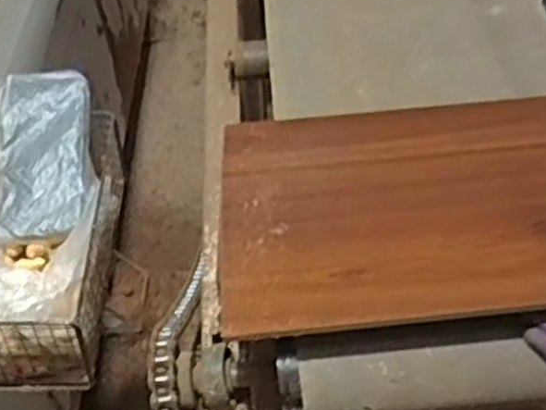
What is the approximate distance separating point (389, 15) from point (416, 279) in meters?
0.591

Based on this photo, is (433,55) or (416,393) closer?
(416,393)

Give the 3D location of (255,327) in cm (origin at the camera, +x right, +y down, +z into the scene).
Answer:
(-1.5, 10.8, 64.6)

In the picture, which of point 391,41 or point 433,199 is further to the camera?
point 391,41

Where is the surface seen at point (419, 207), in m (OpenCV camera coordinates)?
(0.147, 0.003, 0.736)

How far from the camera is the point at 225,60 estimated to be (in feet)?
3.725

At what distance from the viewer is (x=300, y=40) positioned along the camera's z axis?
1.048 m

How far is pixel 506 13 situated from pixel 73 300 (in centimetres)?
78.2

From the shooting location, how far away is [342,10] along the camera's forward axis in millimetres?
1160

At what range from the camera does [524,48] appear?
1.035 metres

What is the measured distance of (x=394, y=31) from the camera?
1.086m

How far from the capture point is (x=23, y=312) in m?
0.552

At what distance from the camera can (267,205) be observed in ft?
2.480

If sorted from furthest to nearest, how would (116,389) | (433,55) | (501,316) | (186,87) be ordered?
1. (186,87)
2. (116,389)
3. (433,55)
4. (501,316)

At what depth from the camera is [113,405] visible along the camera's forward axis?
147.1cm

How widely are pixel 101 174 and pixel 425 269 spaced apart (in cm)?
33.3

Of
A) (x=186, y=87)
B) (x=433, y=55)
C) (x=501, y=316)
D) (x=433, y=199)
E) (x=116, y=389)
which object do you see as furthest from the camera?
(x=186, y=87)

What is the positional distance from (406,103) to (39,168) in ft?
1.598

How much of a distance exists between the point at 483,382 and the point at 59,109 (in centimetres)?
47.6

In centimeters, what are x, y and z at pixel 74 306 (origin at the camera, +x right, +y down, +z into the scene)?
(-15.8, 8.1, 58.5)

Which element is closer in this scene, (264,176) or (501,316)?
(501,316)

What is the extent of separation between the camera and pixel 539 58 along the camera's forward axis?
3.355 feet

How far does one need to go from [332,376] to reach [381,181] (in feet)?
0.693
